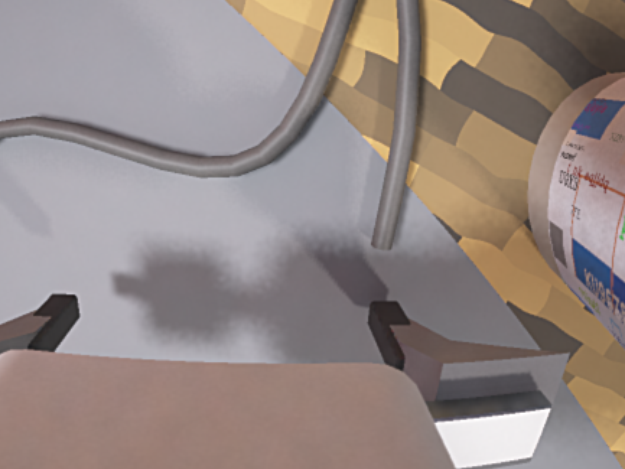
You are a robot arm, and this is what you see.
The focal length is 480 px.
> Please verify whether the lens is less than 8.9cm from the surface at (x=35, y=113). True or false?
false
> Need depth of the surface at (x=365, y=163) from the camera.
12.0cm
> Would you say the surface at (x=276, y=116) is behind the surface at (x=609, y=309), depth-wise, from the camera's view? True or false?
true
> Estimate how far from the lens the surface at (x=143, y=67) is.
11.7cm
> Measure how far the surface at (x=35, y=113) and the surface at (x=276, y=116) are from each other.
7.4cm
> What depth would a depth sensor at the camera report for the surface at (x=12, y=152)?
12.7cm
